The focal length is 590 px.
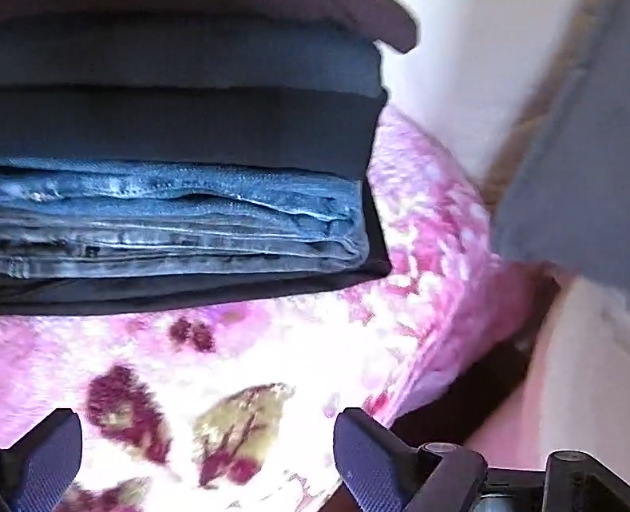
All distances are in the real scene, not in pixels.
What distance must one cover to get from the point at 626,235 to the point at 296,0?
326 mm

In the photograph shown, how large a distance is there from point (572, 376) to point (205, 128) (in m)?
0.32

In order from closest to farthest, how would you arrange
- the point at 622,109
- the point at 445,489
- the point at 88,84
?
the point at 445,489 < the point at 88,84 < the point at 622,109

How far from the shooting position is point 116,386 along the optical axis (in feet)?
1.06

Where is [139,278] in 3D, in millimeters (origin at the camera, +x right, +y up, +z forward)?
(-96, -12, 313)

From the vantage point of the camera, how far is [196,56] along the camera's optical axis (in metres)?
0.29

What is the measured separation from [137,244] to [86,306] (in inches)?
1.81

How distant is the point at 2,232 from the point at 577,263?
0.44 meters

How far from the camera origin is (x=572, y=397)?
1.333 ft

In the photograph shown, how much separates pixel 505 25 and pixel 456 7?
0.151 ft

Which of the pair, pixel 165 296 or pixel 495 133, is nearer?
pixel 165 296

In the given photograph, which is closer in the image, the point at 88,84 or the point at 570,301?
the point at 88,84

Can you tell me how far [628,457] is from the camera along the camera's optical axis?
0.39m

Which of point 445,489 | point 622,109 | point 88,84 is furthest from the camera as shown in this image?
point 622,109

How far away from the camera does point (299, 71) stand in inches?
12.27

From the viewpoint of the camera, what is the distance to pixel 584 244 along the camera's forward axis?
1.528 ft

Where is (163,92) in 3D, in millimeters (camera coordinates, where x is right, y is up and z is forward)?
(-76, 86, 291)

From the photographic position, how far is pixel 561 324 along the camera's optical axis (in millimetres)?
437

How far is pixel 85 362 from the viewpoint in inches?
12.93

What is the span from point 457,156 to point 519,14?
5.77 inches

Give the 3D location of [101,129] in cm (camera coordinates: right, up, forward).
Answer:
(-10.5, 6.4, 27.8)

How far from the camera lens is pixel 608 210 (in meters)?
0.44

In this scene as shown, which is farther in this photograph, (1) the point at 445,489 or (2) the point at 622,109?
(2) the point at 622,109
